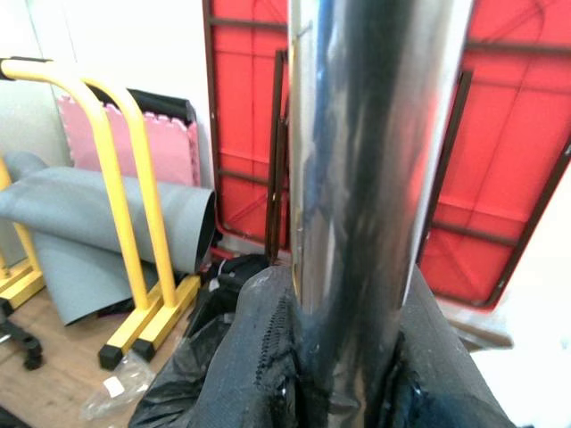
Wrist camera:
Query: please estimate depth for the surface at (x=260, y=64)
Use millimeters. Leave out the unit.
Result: 904
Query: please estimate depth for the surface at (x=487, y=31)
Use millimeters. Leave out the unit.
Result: 693
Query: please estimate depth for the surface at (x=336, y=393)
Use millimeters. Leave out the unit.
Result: 69
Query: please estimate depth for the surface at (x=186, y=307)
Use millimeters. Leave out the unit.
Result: 1170
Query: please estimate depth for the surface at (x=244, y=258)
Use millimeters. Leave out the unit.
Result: 1233
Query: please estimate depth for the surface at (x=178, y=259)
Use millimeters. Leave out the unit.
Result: 1056
